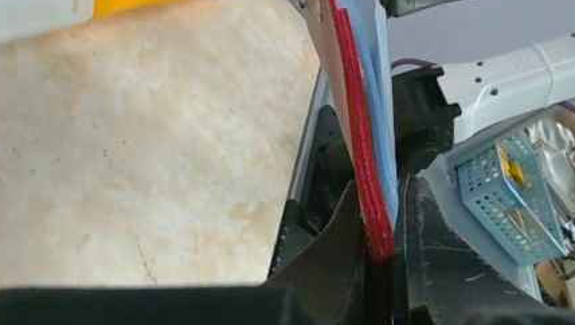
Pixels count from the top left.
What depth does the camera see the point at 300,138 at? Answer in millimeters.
616mm
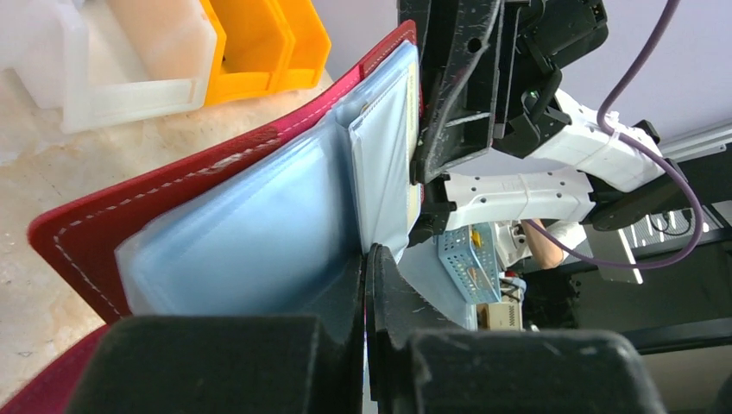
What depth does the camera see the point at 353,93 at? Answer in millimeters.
121mm
